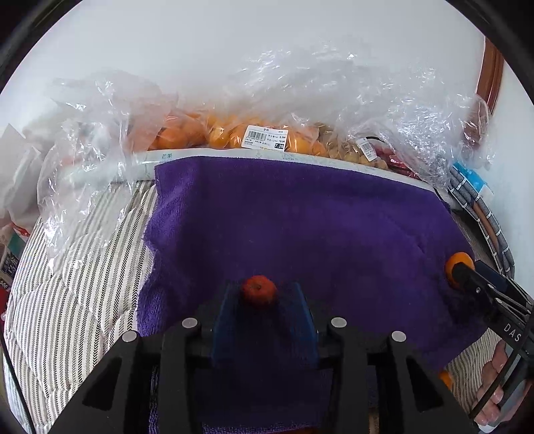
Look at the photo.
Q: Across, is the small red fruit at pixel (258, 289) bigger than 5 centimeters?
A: No.
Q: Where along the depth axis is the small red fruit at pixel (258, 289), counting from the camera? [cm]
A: 12.4 centimeters.
